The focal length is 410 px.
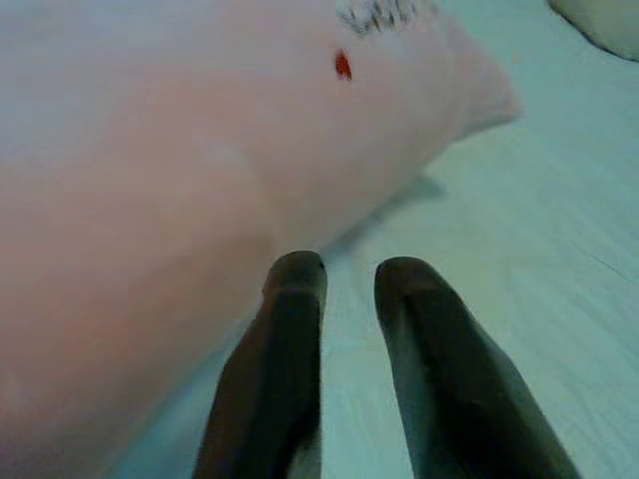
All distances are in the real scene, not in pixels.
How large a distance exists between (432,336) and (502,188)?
1.192 feet

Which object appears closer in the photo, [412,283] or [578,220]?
[412,283]

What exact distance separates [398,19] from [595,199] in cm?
36.4

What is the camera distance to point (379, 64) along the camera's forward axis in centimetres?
17.7

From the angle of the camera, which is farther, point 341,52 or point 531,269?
point 531,269

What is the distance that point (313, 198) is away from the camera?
0.541 ft

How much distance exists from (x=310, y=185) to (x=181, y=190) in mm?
52

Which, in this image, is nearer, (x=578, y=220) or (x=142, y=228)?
(x=142, y=228)

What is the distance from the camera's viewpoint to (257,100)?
0.14 meters

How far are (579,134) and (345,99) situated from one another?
1.523 feet

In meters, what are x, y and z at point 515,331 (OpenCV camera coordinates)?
(0.142, 0.068, 0.299)

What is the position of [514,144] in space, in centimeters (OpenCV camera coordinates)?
(20.9, -10.2, 44.1)

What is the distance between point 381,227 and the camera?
0.31 meters

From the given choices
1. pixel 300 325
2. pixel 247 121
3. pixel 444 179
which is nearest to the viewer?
pixel 300 325

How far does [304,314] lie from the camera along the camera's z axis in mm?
71

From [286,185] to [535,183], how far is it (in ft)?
1.16

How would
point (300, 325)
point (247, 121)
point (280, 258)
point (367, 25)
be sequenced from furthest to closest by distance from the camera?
1. point (367, 25)
2. point (247, 121)
3. point (280, 258)
4. point (300, 325)

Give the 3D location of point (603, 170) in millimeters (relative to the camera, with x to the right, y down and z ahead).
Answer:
(330, -80, 477)

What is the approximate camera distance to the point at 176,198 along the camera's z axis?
12.3 cm

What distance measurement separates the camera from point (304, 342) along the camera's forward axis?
0.07 m

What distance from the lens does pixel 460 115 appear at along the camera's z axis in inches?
9.56

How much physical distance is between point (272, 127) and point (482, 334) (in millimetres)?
106

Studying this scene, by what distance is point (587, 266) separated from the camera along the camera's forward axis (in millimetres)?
370
